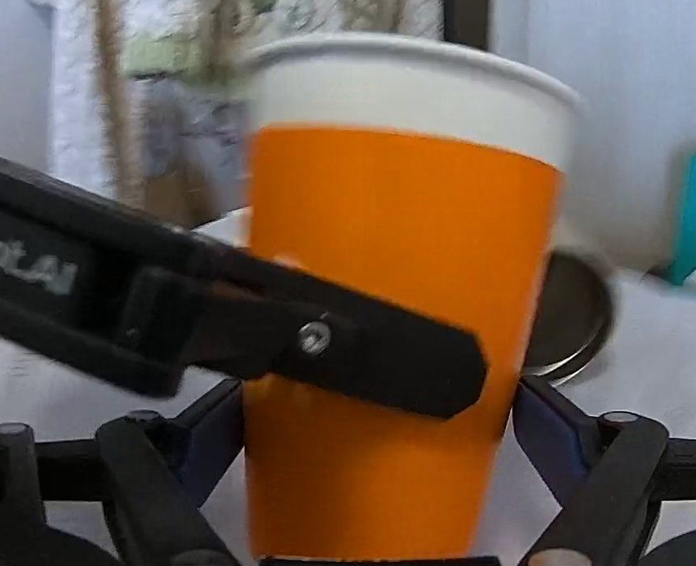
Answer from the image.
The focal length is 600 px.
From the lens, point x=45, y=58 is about 123 centimeters away.
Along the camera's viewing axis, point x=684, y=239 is 64 centimeters out.
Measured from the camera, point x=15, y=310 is 6 centimeters away.
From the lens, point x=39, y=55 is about 121 centimeters away.
